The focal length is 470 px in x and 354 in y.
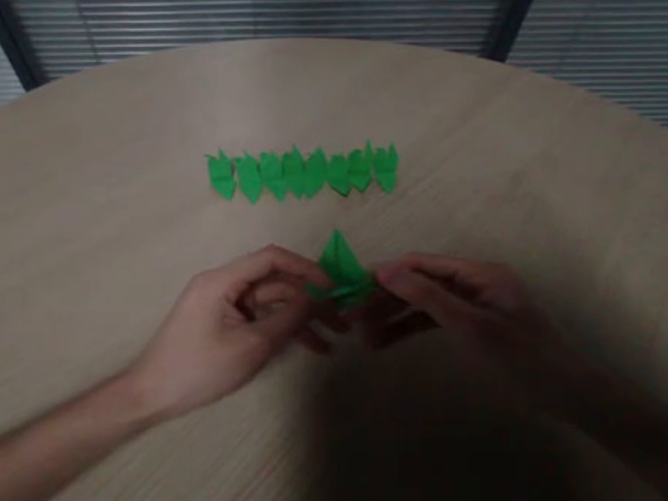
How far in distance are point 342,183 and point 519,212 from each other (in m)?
0.168

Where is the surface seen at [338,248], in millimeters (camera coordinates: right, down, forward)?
(1, -2, 286)

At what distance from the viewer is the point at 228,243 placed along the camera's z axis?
41.4 centimetres

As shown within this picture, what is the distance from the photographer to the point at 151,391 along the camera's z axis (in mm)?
249

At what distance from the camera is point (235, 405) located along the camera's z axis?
0.316 meters

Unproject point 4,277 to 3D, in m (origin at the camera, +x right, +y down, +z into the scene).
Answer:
(-0.264, 0.031, 0.360)

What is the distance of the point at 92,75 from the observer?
632 mm

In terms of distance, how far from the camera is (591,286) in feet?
1.386

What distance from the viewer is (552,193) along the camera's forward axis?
498 mm

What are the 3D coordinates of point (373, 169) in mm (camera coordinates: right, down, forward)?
(40, -110, 476)

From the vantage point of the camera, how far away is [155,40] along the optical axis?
98.7 centimetres

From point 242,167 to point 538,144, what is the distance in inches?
13.48

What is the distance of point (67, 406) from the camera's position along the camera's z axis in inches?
10.15

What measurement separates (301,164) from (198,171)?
0.358 feet

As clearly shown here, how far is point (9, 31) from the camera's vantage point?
2.775ft
